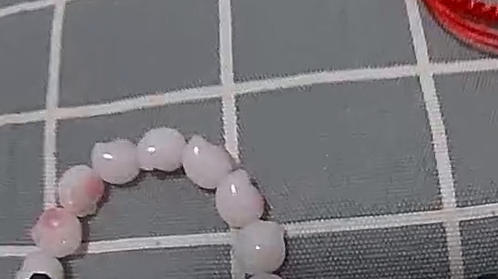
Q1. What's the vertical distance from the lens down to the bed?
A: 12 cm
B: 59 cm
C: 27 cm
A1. A: 12 cm

